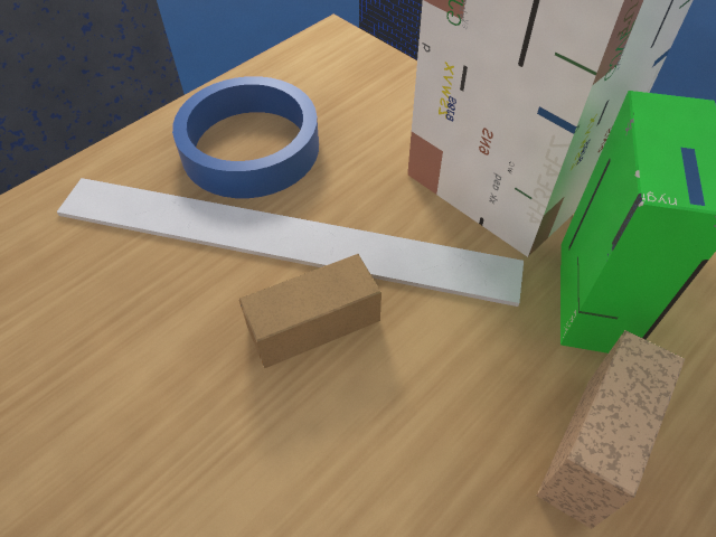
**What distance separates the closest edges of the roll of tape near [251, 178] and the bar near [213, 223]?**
About 0.009 m

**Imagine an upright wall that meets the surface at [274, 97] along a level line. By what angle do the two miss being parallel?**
About 0°

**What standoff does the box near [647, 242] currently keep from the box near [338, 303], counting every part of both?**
About 0.096 m

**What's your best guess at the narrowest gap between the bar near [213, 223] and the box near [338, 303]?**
About 0.006 m

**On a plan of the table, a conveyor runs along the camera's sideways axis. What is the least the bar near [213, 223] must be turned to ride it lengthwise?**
About 14°

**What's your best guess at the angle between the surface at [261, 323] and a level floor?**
About 0°

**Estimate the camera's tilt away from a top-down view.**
About 36°

